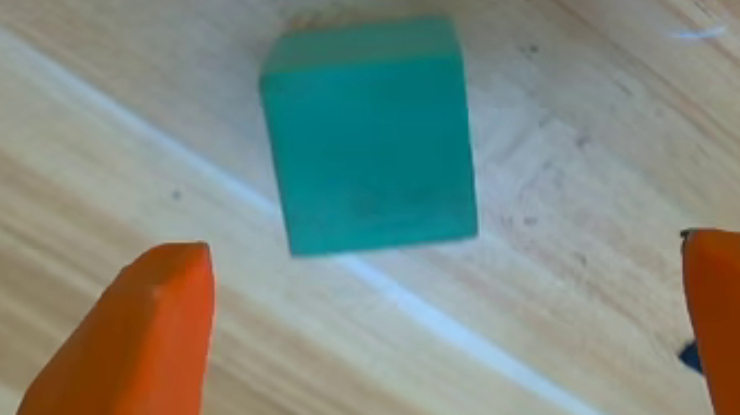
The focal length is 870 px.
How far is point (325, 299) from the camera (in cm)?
23.4
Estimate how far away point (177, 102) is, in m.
0.21
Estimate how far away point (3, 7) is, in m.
0.20
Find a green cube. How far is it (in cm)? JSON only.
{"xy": [365, 102], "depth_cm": 17.0}
